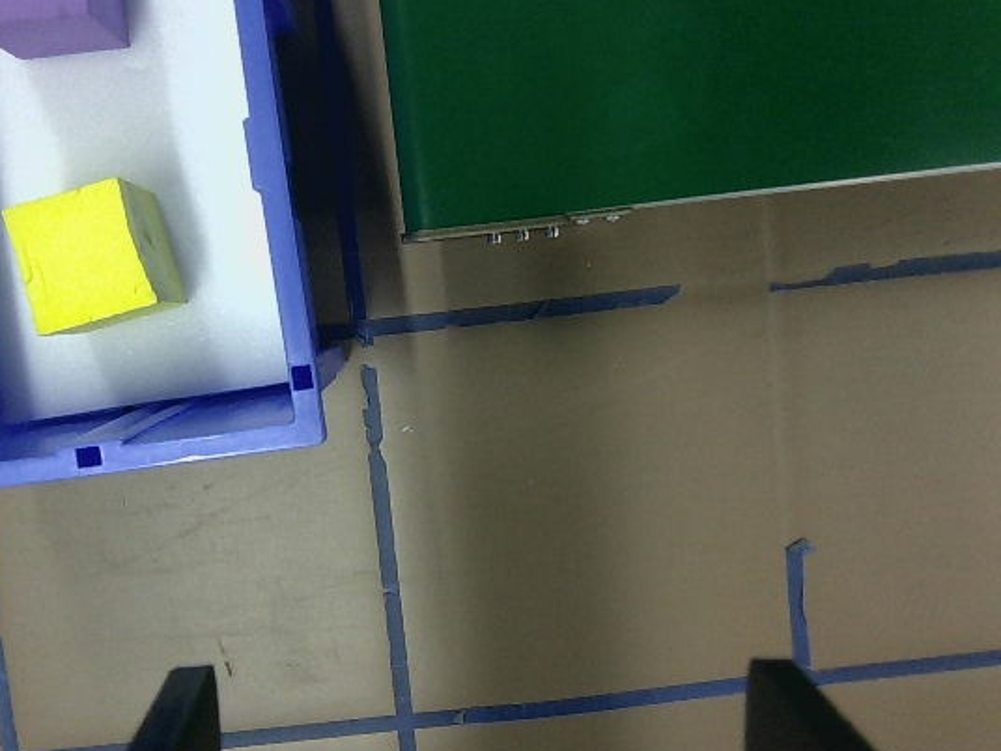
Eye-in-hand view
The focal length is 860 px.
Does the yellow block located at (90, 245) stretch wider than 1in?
Yep.
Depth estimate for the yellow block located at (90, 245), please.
Roughly 40.1cm.
